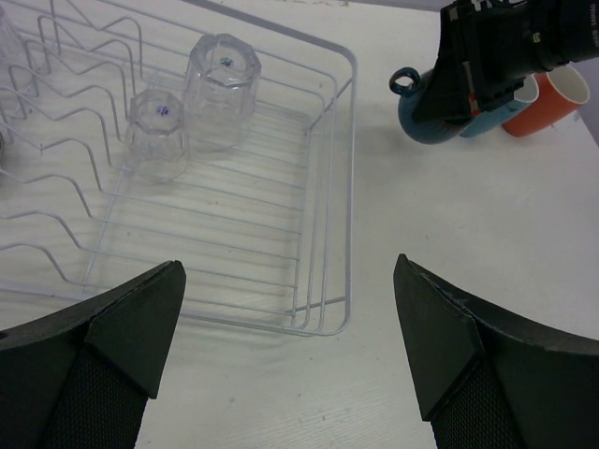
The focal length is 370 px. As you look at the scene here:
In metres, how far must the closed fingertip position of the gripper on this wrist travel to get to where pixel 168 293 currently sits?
0.045

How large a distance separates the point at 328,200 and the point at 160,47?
11.35 inches

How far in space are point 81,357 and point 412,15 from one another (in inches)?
29.43

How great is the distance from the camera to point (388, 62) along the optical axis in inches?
22.98

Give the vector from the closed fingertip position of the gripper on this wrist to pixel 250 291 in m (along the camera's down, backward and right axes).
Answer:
(0.042, -0.229, -0.049)

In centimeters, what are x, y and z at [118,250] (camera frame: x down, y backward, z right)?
(2.2, -35.3, -18.2)

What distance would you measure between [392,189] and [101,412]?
1.447 ft

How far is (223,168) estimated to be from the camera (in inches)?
16.54

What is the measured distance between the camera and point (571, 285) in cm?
52.2

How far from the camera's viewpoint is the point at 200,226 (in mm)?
387

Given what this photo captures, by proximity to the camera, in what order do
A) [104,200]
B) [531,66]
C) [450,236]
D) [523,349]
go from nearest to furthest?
[523,349], [531,66], [104,200], [450,236]

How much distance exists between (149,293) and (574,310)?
1.923 ft

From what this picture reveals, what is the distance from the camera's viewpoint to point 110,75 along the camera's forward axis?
422 mm

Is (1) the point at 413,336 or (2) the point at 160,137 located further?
(2) the point at 160,137

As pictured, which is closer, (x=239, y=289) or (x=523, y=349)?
(x=523, y=349)

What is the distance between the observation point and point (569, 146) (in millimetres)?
653

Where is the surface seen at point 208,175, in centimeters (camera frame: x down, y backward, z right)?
(-5.9, -41.1, -11.0)

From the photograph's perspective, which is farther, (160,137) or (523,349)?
(160,137)

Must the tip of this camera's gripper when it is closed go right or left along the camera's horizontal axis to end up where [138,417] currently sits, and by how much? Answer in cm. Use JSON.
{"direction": "left", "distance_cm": 4.3}

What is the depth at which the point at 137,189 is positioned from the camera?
1.247ft

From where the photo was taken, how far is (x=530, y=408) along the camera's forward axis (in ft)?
0.198

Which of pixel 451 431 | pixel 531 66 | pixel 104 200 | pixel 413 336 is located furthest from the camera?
pixel 104 200

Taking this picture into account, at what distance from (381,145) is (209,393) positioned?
1.230ft

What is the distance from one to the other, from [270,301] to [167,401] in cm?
12.9

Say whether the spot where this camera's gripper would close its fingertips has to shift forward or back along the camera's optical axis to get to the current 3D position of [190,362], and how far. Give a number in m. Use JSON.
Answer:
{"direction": "forward", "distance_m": 0.187}

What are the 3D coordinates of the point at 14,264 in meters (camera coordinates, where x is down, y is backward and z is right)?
(0.033, -0.322, -0.259)

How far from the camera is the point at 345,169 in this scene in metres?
0.475
